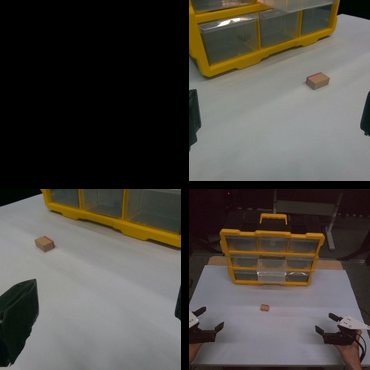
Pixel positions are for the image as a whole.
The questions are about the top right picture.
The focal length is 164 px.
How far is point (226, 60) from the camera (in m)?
0.338
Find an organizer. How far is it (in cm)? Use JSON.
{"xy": [256, 37], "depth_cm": 35.1}
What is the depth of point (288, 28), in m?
0.390
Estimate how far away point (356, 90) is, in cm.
29.2
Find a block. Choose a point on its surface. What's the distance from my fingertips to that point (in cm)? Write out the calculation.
Where the fingertips would meet: at (279, 101), depth ~ 11.4 cm
Block: at (318, 81), depth ~ 29.3 cm
Ahead = object depth - fingertip depth = 29.3 - 11.4 = 17.9 cm
Right of the fingertips ~ 8.5 cm
Down from the fingertips ~ -2.5 cm
Distance = sqrt(ahead**2 + right**2 + down**2) = sqrt(17.9**2 + 8.5**2 + (-2.5)**2) = 20.0 cm
